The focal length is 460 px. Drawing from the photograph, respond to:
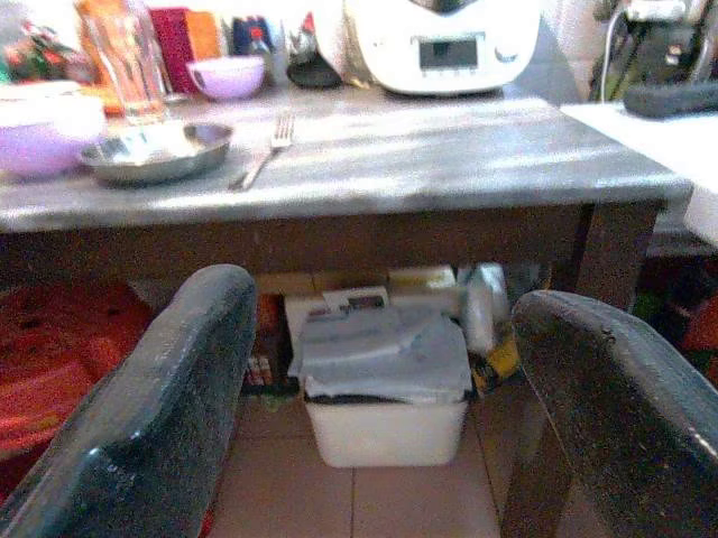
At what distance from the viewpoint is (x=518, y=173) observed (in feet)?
1.344

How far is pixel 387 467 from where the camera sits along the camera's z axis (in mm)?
966

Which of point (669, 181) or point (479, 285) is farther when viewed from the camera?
point (479, 285)

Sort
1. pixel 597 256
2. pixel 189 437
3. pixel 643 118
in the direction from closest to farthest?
pixel 189 437 → pixel 597 256 → pixel 643 118

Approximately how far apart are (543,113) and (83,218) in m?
0.558

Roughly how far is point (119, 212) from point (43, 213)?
0.070m

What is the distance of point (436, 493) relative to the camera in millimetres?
909

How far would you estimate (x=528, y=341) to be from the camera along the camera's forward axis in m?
0.100

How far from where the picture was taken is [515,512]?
0.742m

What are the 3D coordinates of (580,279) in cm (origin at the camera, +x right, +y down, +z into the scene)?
(21.7, 1.1, 45.0)

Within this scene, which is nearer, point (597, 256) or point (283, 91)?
point (597, 256)

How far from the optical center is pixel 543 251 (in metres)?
0.437

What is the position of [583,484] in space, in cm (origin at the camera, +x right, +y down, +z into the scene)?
(3.8, 3.7, 7.7)

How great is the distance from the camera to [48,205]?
0.412 m

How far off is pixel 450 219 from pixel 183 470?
0.369m

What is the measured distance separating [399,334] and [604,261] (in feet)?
1.749

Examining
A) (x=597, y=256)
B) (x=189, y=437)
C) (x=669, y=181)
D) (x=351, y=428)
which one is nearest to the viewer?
(x=189, y=437)

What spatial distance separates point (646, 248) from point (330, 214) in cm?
29.8

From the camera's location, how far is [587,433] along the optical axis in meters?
0.077

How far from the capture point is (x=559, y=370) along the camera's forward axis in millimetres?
87

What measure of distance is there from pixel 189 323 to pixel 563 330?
0.220 ft

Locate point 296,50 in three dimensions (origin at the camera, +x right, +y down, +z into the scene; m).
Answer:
(-0.134, -0.444, 0.920)

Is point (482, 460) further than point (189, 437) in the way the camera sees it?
Yes
